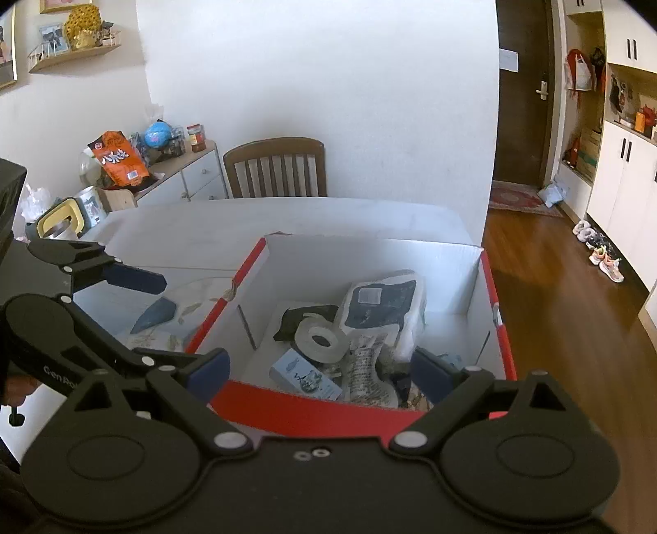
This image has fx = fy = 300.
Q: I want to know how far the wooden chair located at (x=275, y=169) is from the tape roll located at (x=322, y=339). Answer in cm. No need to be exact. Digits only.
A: 105
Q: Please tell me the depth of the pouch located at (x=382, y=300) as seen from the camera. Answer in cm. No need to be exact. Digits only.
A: 32
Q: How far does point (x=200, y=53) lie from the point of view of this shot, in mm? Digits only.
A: 937
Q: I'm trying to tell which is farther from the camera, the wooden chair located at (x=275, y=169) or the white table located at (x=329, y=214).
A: wooden chair
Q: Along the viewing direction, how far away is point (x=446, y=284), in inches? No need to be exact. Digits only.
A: 13
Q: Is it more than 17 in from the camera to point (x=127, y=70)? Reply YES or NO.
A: YES
